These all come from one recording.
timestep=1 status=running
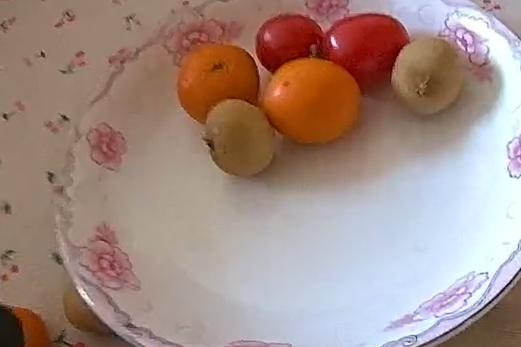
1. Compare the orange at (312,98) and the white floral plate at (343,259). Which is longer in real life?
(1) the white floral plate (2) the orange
1
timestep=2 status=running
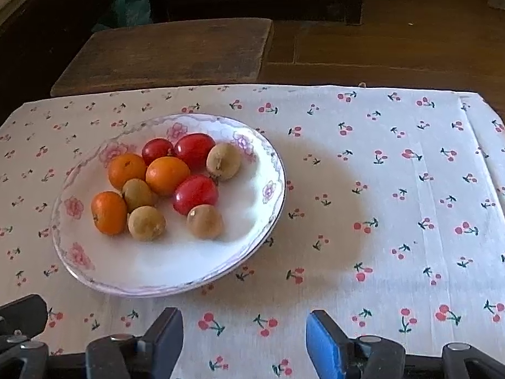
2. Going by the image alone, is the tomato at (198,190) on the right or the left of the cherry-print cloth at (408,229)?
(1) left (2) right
1
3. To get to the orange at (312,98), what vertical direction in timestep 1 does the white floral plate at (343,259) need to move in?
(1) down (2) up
2
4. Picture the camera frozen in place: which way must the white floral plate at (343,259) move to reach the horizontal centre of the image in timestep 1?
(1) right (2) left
2
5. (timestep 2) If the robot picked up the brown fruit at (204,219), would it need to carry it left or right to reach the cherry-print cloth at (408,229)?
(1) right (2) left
1
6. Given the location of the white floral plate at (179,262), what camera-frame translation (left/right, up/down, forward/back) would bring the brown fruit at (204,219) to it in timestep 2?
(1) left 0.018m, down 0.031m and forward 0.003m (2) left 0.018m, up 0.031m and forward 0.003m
1
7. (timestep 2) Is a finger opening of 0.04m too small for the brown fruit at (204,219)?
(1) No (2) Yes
1
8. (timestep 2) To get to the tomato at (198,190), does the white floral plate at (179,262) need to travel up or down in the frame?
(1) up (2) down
1
